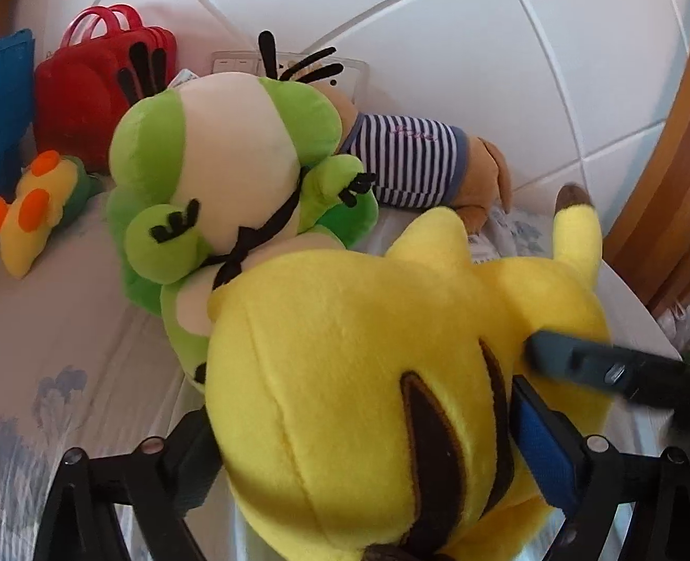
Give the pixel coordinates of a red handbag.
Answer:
[95, 96]

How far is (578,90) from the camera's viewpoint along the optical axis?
0.393 metres

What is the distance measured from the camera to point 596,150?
1.519 ft

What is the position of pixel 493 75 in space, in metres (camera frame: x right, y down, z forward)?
(0.234, -0.341, 0.410)

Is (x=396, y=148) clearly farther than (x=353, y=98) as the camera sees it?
No

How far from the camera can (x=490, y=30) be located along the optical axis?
1.173ft

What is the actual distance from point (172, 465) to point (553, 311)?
0.152 metres

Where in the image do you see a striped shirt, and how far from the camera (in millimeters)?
(409, 159), 360 millimeters

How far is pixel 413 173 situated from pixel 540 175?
345mm

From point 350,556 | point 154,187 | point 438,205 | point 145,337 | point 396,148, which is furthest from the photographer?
point 438,205

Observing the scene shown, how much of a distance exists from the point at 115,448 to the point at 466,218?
0.440 meters

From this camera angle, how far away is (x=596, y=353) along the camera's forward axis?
8.8 cm

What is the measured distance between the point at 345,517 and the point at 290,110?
0.630 feet

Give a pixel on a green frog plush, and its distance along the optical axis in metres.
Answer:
[231,170], 0.154 metres

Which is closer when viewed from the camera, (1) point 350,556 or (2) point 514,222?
(1) point 350,556

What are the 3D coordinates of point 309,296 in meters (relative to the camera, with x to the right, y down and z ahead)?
(-0.009, 0.004, 0.085)

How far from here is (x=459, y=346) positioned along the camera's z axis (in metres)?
0.087

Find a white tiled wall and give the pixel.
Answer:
[425, 2]

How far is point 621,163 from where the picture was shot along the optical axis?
0.467 meters

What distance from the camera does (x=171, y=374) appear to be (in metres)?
0.210

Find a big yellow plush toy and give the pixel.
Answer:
(352, 384)

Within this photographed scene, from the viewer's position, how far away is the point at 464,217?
0.394 m
